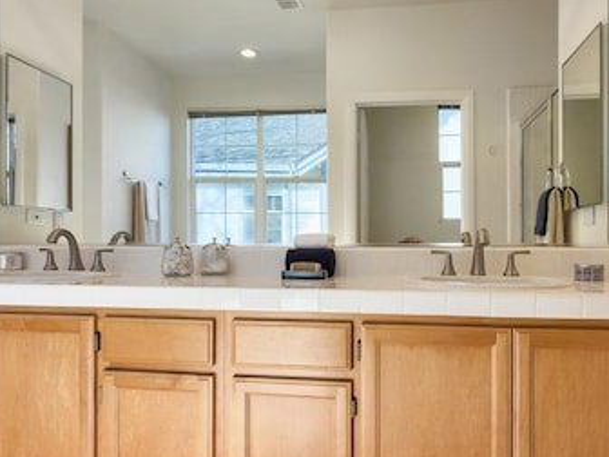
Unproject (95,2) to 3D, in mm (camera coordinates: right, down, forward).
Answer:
(-876, -947, 2507)

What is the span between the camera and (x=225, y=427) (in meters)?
1.64

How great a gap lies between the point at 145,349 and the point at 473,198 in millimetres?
1269

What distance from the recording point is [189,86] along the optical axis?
7.65 feet

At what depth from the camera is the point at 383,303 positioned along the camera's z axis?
1.53 m

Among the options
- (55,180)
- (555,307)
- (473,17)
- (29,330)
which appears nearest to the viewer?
(555,307)

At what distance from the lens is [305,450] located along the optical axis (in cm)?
159

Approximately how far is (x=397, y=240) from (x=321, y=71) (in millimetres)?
720

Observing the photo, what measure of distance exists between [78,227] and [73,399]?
0.95m

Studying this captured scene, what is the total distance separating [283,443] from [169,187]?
1174 mm

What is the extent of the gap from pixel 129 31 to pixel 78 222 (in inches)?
32.5

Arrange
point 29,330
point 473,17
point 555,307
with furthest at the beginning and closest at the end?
point 473,17
point 29,330
point 555,307

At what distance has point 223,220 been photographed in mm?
2320

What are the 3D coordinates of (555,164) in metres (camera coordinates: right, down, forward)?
(0.93, -0.24, 2.10)

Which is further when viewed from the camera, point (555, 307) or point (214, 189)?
point (214, 189)

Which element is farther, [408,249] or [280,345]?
[408,249]

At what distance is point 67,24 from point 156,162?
0.76 metres

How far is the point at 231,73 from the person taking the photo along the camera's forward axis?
7.57 feet

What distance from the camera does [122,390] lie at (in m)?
1.71

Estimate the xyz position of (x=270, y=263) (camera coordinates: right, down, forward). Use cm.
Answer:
(-13, 14, 226)

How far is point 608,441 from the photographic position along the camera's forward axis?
1.43 metres

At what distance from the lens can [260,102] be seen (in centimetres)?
228
